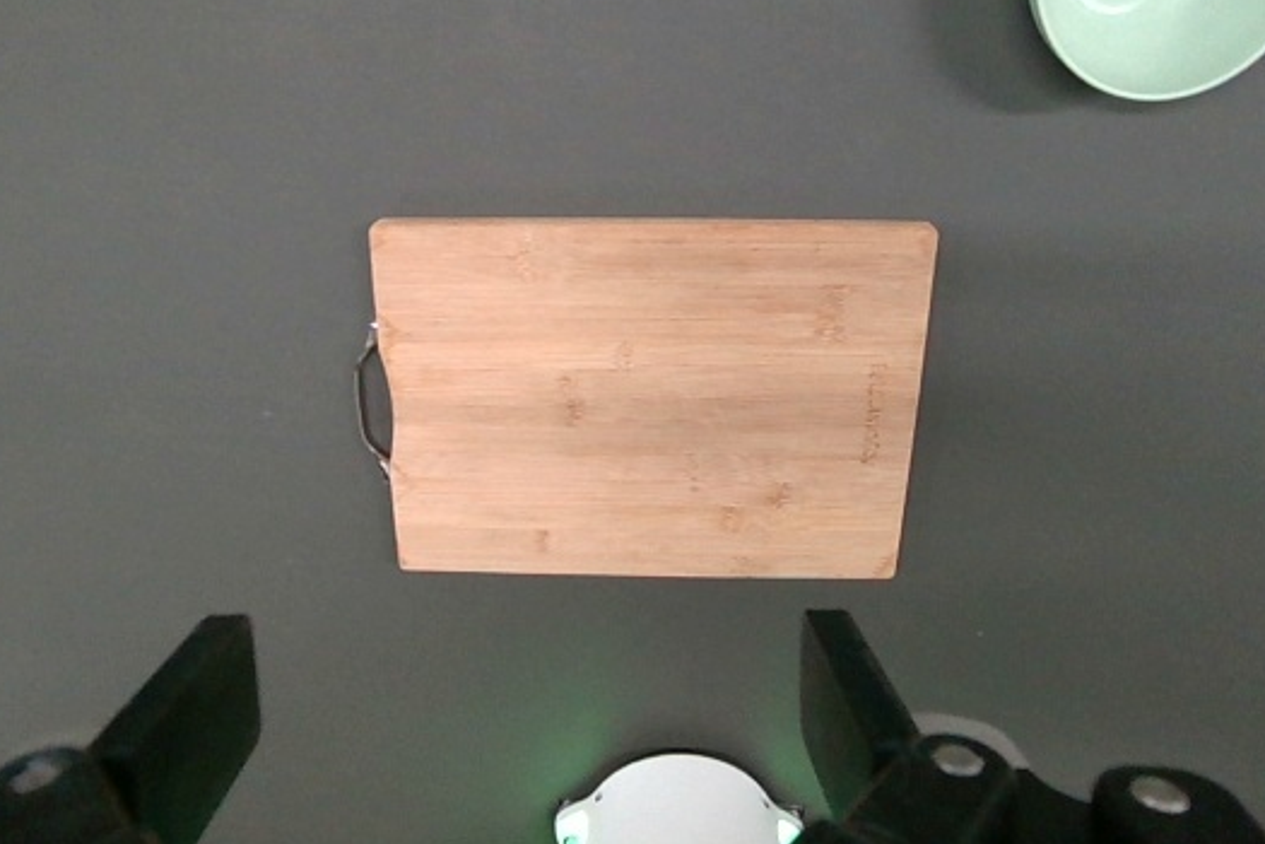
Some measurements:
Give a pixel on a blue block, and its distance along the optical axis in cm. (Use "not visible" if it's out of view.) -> not visible
